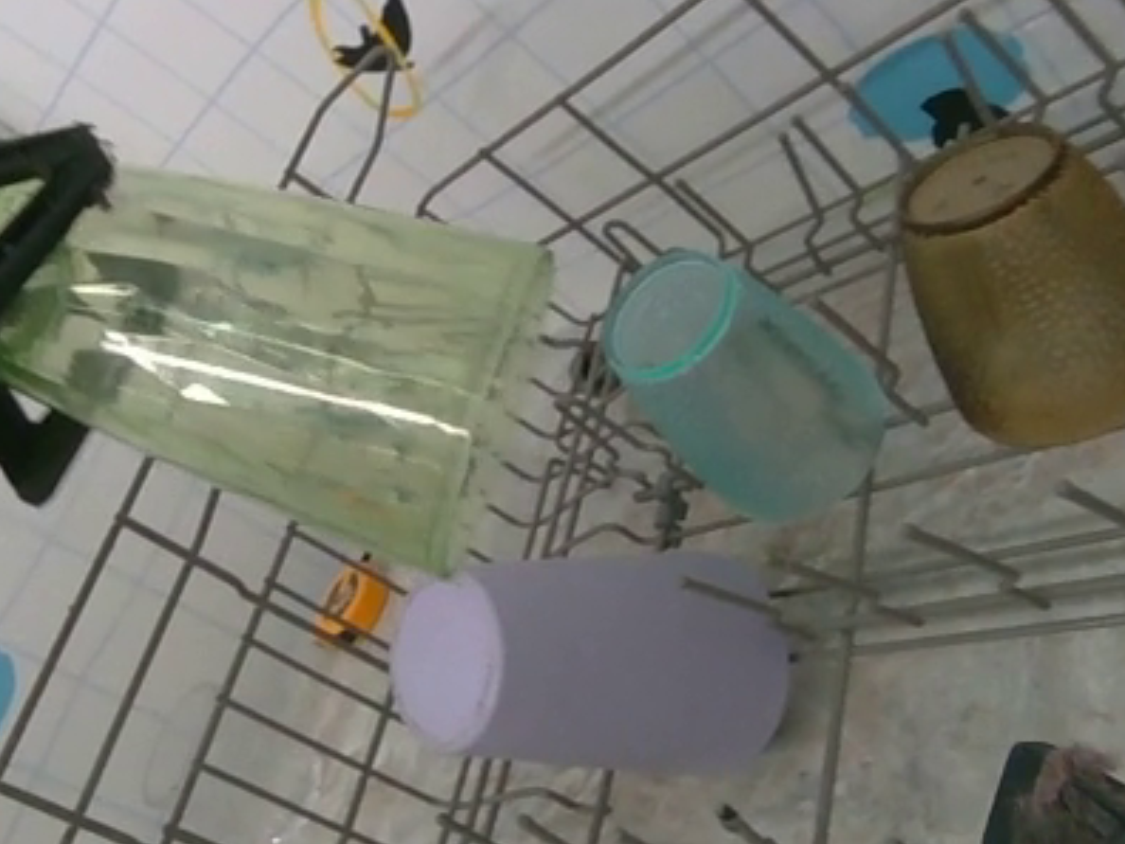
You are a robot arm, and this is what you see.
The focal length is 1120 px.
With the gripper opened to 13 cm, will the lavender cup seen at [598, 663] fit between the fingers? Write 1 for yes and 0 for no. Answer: 1
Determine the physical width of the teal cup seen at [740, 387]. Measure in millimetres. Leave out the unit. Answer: 70
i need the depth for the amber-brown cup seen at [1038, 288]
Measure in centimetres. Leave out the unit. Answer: 31.2
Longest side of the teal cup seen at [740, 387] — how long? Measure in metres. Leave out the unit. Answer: 0.117
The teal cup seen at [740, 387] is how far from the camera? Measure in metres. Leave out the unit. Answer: 0.386
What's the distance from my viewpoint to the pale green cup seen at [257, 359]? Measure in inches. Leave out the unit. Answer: 9.2
